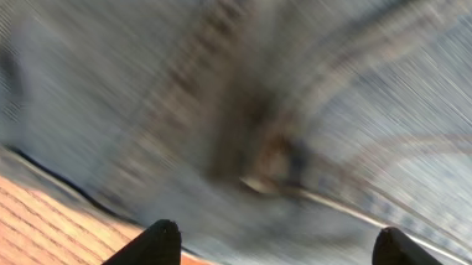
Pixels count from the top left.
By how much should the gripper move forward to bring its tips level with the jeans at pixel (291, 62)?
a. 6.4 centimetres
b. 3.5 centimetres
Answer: a. 6.4 centimetres
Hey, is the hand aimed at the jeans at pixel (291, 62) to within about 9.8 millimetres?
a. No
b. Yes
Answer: a. No
